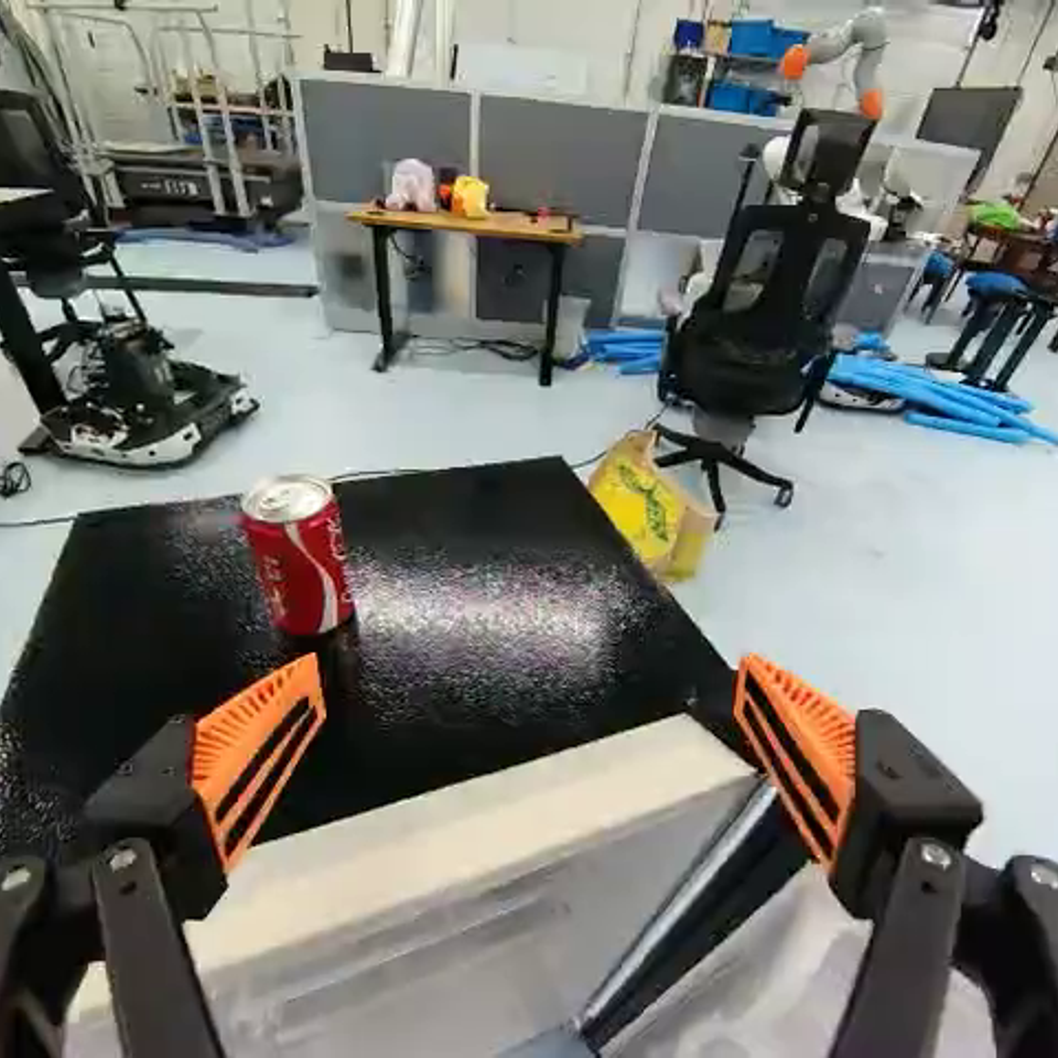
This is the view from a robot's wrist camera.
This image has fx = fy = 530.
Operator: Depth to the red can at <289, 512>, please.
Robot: 12.7 inches
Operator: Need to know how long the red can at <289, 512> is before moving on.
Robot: 4.4 inches
